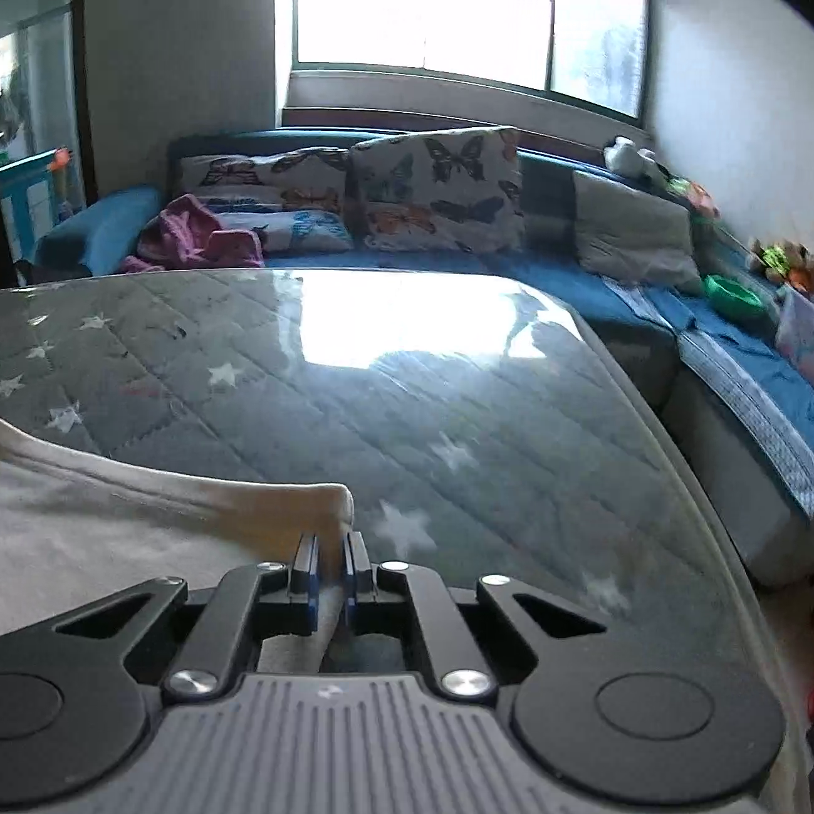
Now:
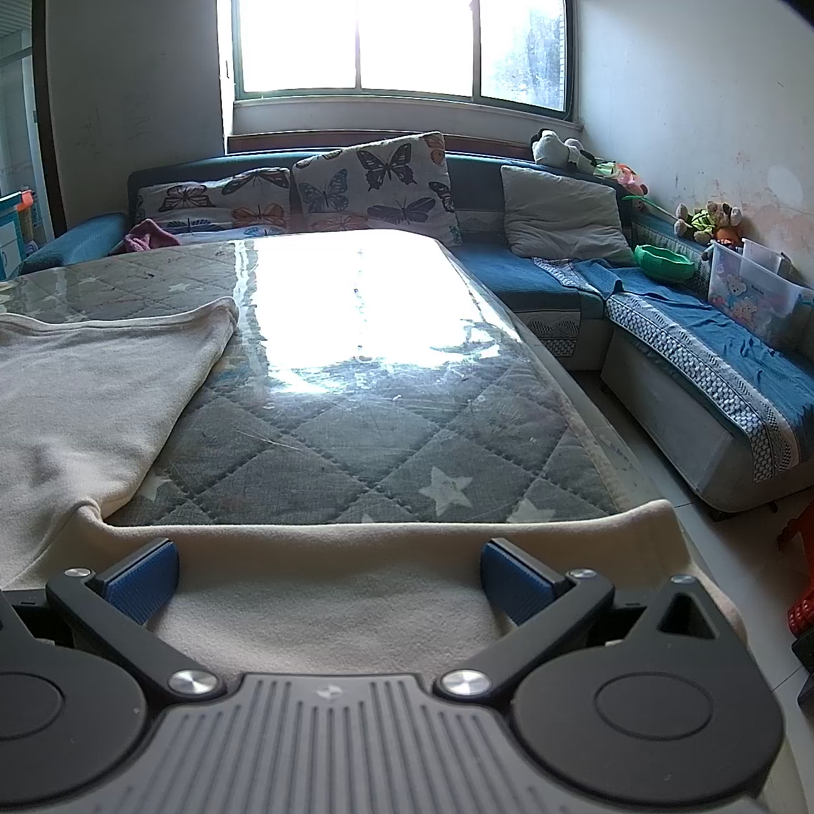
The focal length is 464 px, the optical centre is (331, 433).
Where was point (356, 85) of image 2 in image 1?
[422, 66]
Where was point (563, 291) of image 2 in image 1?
[636, 323]
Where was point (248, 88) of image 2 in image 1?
[304, 58]
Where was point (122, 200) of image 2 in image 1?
[160, 170]
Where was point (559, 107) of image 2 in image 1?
[631, 112]
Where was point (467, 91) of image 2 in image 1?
[538, 84]
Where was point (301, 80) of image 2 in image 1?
[362, 54]
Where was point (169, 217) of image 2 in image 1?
[211, 193]
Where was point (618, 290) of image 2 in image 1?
[691, 327]
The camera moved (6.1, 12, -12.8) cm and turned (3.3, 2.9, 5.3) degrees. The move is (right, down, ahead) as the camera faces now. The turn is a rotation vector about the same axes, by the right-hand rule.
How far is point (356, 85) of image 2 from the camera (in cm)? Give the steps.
In image 1: (422, 66)
Lens distortion: too large to triangulate
Depth ≈ 207.8 cm
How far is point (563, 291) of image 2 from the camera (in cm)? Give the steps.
In image 1: (636, 323)
Lens distortion: too large to triangulate
Depth ≈ 131.1 cm
